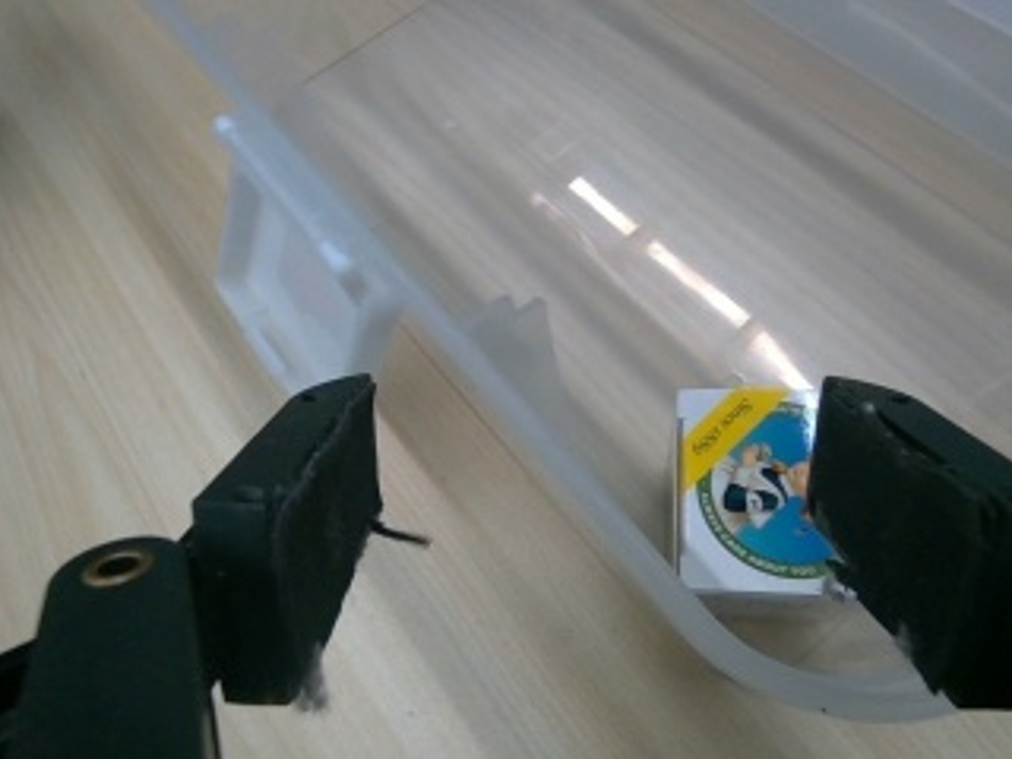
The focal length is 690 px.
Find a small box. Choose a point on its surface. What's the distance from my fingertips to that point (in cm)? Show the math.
Where the fingertips would meet: at (587, 419), depth ≈ 11.2 cm
Small box: at (751, 545), depth ≈ 14.2 cm
Ahead = object depth − fingertip depth = 14.2 − 11.2 = 3.0 cm
Right of the fingertips ≈ 3.6 cm
Down from the fingertips ≈ 2.8 cm
Total distance = √(ahead² + right² + down²) = √(3.0² + 3.6² + 2.8²) = 5.5 cm
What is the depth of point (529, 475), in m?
0.224
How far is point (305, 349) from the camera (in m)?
0.187
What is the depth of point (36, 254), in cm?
28.8
